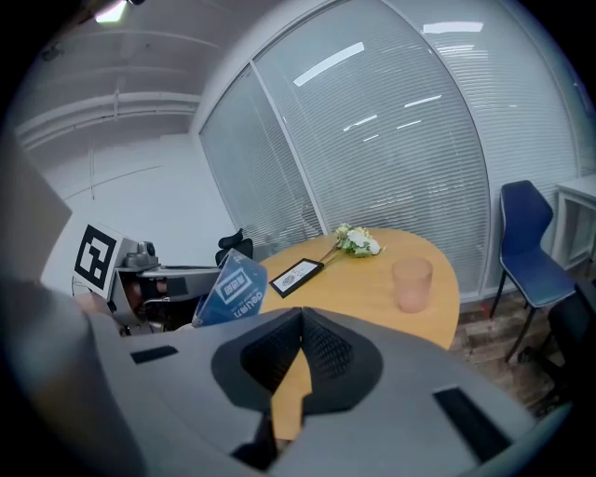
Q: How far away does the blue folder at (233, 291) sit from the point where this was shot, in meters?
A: 0.113
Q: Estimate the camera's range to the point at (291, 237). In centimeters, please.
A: 120.6
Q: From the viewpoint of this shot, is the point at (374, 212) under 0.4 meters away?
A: Nope.
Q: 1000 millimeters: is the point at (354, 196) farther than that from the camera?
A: Nope.
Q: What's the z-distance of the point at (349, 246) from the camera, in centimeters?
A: 54.1
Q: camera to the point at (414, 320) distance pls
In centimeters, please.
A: 20.5
